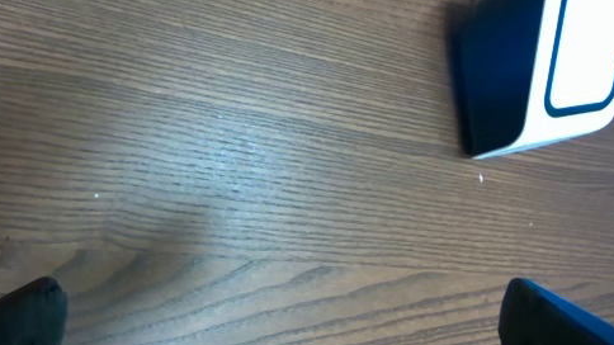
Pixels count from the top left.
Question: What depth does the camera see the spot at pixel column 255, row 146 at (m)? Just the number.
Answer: 0.251

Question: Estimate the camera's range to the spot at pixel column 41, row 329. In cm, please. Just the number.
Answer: 8.3

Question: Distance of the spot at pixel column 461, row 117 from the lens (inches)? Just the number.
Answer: 12.7

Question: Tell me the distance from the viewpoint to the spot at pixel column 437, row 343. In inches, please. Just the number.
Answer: 12.1

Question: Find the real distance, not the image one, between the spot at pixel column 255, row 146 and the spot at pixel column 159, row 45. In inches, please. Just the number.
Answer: 3.2

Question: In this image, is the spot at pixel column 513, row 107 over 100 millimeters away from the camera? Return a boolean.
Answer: true

